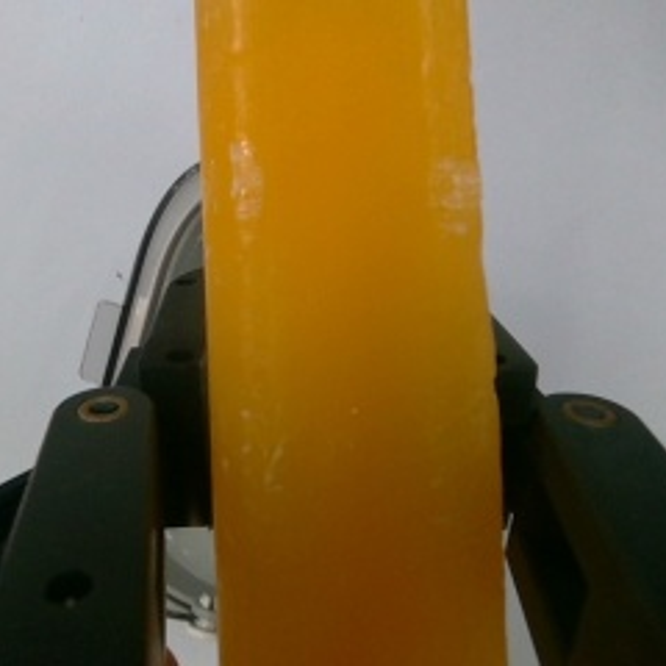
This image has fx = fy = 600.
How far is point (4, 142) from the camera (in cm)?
22.9
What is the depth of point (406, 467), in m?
0.072
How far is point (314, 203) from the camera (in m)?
0.074
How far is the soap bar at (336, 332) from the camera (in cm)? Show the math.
Physical size ≈ 3.5 cm
Edge pixels: (210, 337), (490, 327)
Size in the image = √((490 − 210)² + (337 − 327)²) = 280 px
Depth = focal length × physical size ÷ size in the image = 600 × 3.5 ÷ 280 = 7.5 cm
